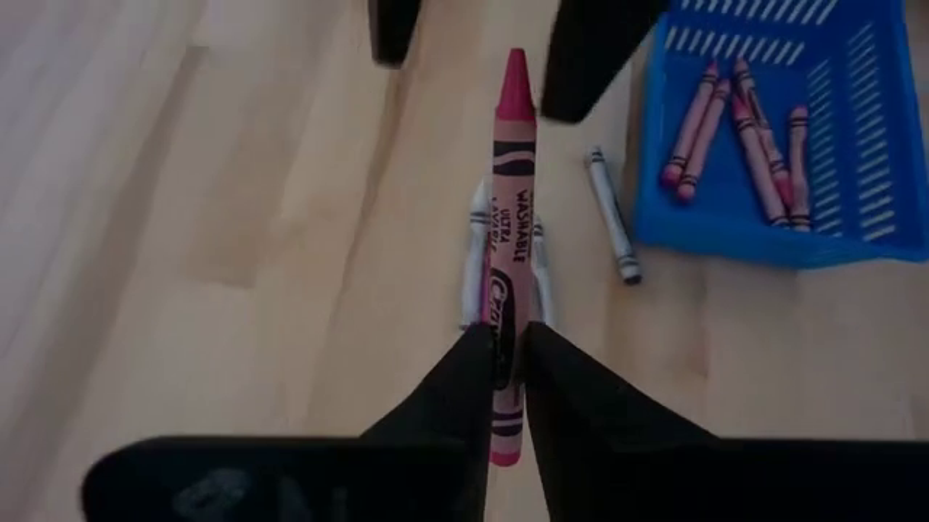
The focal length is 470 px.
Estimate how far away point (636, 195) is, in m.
0.25
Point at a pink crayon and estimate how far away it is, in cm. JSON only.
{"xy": [672, 173], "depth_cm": 24.9}
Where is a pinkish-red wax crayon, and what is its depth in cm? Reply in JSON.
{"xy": [514, 123], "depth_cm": 8.7}
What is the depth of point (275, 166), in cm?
26.4
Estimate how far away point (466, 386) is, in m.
0.07
